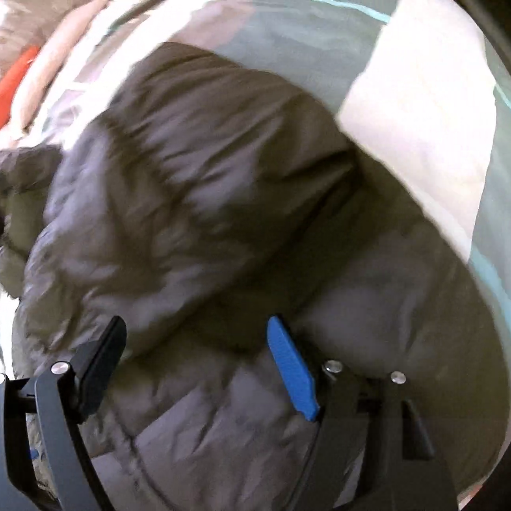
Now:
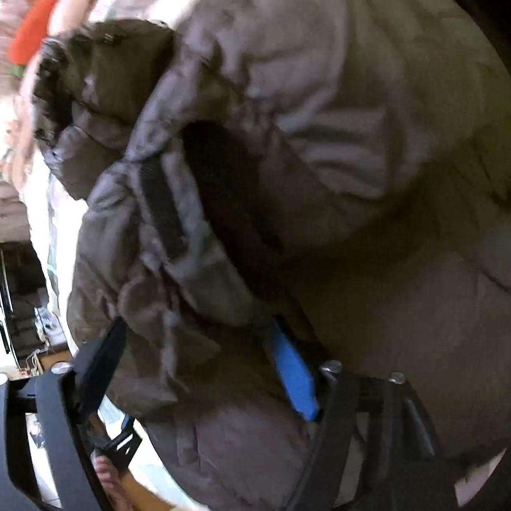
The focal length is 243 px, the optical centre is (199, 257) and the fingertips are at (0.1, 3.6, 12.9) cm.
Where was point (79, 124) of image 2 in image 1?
[3, 251]
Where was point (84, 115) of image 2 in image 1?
[4, 246]
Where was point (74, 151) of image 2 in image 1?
[3, 268]
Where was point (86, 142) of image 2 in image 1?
[9, 264]
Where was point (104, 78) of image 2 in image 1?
[13, 216]
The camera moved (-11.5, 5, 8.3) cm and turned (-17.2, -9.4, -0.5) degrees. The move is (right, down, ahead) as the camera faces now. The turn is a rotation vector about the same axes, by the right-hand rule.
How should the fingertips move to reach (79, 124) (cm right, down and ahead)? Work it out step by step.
Match in image 1: (3, 251)
Lens distortion: too large to triangulate
Depth ≈ 23.1 cm
Right of the camera ≈ -14.2 cm
Down from the camera ≈ -15.8 cm
Offset = (right, down, depth) - fingertips = (-14.2, -15.8, 23.1) - (0.1, 3.6, 12.9) = (-14.3, -19.4, 10.2) cm
Between the fingers? no
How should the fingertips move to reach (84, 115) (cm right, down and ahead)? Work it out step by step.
Match in image 1: (4, 246)
Lens distortion: too large to triangulate
Depth ≈ 21.8 cm
Right of the camera ≈ -13.0 cm
Down from the camera ≈ -16.1 cm
Offset = (right, down, depth) - fingertips = (-13.0, -16.1, 21.8) - (0.1, 3.6, 12.9) = (-13.1, -19.7, 8.9) cm
Between the fingers? no
